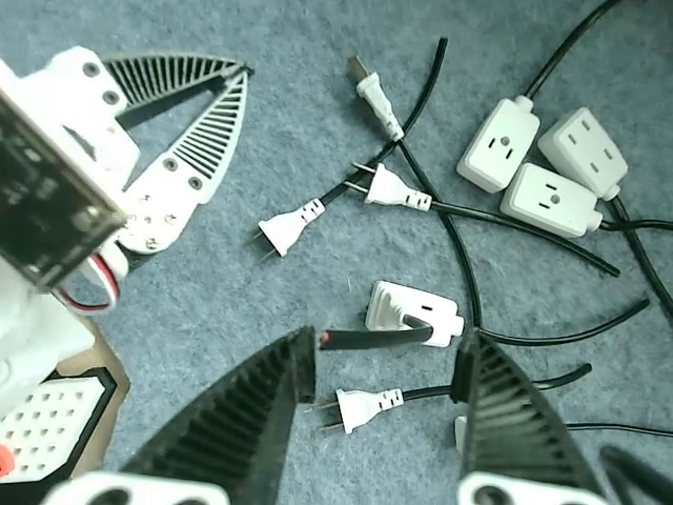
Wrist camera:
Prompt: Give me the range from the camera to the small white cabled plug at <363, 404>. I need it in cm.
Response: About 27.7 cm.

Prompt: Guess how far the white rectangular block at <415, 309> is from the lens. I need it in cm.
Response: Estimated at 27.1 cm.

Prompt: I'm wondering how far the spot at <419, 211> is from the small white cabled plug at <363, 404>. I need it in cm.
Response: It comes to 12.0 cm.

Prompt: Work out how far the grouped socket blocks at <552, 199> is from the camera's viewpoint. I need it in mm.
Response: I'd say 280 mm.

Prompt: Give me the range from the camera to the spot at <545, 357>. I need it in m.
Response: Looks like 0.297 m.

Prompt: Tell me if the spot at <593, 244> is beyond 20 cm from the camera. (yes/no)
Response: Yes.

